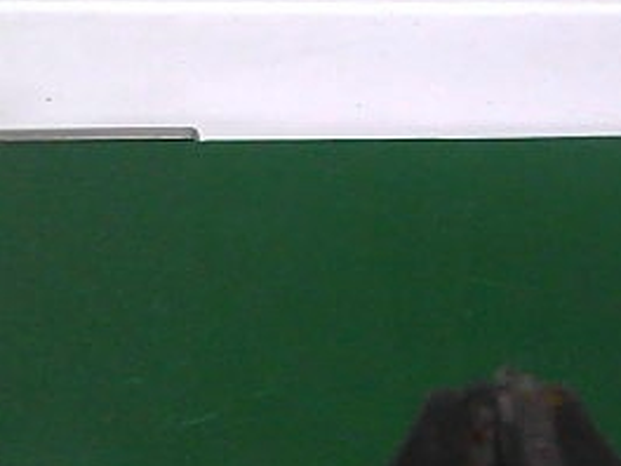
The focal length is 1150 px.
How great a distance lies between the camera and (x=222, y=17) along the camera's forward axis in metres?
0.569

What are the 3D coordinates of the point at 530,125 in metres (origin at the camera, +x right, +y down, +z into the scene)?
(0.098, -0.048, 0.510)

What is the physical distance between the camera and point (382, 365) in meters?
0.359

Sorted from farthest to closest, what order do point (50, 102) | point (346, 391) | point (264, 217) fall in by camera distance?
point (50, 102), point (264, 217), point (346, 391)

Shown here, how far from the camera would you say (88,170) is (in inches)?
16.46

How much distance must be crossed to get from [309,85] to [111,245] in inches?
6.64

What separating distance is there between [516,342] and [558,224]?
51 mm

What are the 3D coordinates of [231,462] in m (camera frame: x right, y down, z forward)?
(-0.022, 0.066, 0.343)

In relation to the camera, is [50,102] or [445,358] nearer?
[445,358]

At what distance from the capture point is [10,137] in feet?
1.412

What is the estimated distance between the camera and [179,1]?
578mm

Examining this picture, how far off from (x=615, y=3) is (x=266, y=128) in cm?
18.6

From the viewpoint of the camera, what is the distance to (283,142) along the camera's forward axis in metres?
0.421

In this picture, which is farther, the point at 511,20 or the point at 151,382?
the point at 511,20

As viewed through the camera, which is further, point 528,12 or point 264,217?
point 528,12

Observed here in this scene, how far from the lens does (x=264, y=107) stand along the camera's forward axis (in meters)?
0.529

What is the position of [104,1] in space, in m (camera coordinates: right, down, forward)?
(-0.098, -0.113, 0.581)

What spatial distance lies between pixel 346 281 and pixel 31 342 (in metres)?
0.098

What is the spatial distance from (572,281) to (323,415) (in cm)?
9.3

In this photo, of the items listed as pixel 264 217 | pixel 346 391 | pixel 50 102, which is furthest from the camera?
pixel 50 102

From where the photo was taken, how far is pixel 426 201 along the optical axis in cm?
39.9

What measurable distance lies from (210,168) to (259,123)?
111 mm

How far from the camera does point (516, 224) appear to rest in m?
0.390
